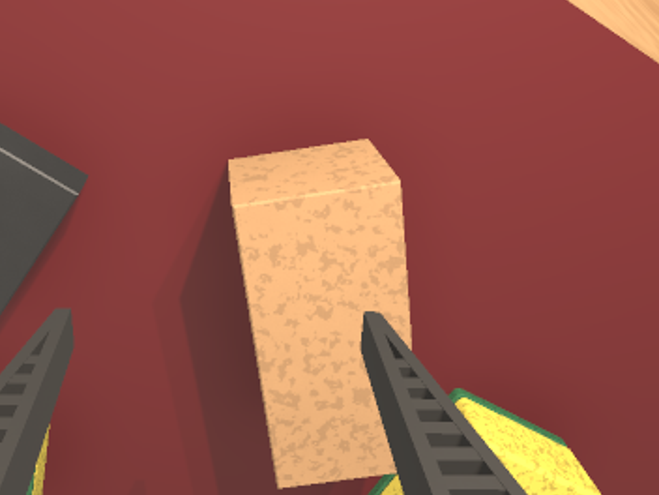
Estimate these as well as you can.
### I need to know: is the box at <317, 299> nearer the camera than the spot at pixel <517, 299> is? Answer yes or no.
yes

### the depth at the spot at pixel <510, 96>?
27.4 cm

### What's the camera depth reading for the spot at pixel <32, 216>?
23.8 cm

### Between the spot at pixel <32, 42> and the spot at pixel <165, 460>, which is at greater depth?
the spot at pixel <165, 460>

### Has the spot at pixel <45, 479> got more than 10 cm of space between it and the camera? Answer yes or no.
yes

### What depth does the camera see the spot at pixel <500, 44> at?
26.3 cm

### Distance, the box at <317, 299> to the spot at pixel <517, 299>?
11.9 cm

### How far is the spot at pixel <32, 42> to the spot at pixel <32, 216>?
7.0 cm

